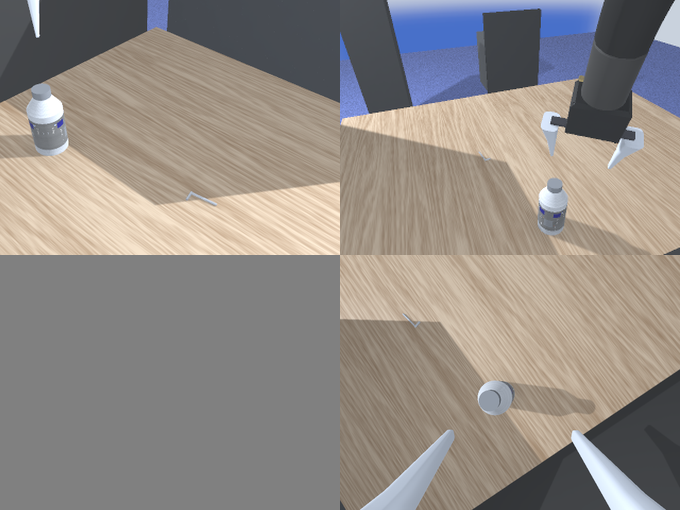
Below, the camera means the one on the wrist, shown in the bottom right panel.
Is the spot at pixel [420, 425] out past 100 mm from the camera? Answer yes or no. yes
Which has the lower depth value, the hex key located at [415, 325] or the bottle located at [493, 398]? the bottle
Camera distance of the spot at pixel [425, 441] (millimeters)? 330 mm
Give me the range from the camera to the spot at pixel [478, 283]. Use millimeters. 319 mm
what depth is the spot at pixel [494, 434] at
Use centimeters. 31.4 cm
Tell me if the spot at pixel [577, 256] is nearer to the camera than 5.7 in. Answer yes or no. no
